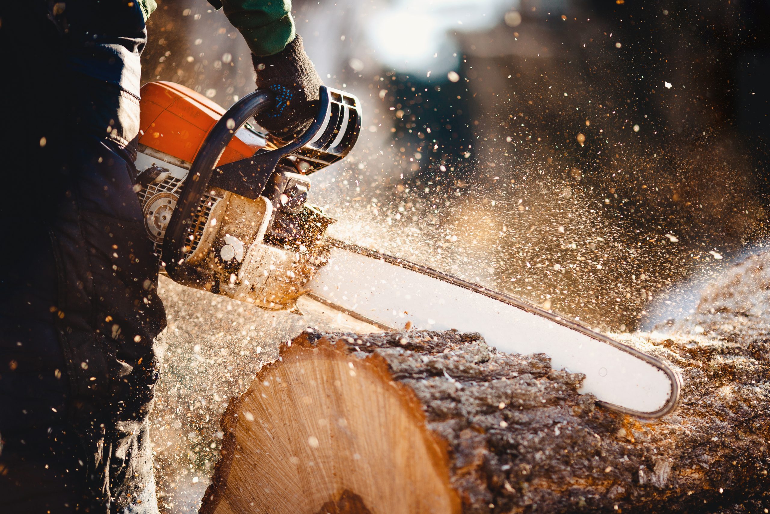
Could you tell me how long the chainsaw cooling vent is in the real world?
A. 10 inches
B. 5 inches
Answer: B
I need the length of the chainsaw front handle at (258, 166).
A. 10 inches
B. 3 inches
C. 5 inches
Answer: A
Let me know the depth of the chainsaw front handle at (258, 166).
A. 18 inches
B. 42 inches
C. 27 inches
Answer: A
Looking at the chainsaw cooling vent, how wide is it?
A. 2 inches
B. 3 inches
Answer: B
